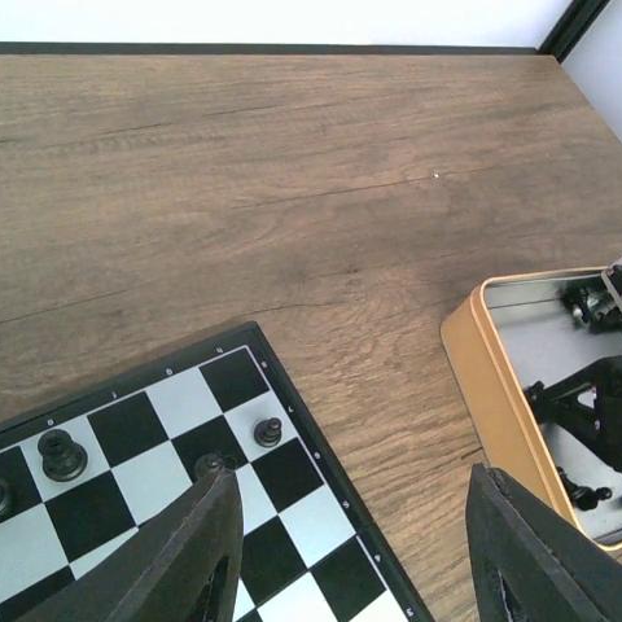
distance gripper fingertips→the small black pawn at <64, 456>? 188 mm
fingers -> the board at <319, 563>: lateral, vertical, depth? left 18 mm, down 161 mm, forward 116 mm
